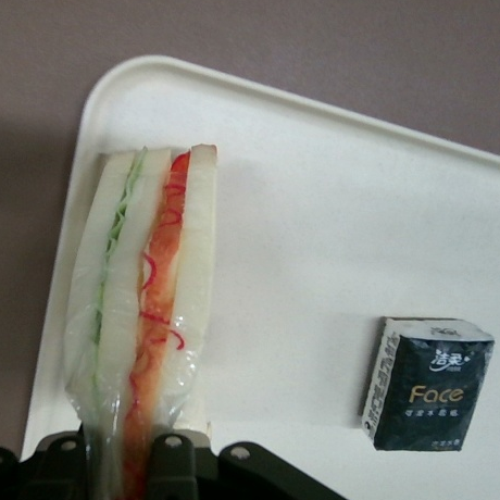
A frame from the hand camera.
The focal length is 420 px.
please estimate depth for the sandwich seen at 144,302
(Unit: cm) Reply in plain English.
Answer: From the viewpoint of this photo, the sandwich seen at 144,302 is 14.0 cm away.
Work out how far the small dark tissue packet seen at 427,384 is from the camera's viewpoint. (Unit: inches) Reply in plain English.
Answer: The small dark tissue packet seen at 427,384 lies at roughly 8.9 in from the camera.
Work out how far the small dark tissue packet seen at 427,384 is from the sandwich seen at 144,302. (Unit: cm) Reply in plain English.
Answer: The sandwich seen at 144,302 lies at a distance from the small dark tissue packet seen at 427,384 of about 17.6 cm.
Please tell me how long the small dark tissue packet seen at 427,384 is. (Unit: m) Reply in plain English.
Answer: At its longest, the small dark tissue packet seen at 427,384 measures roughly 0.078 m.
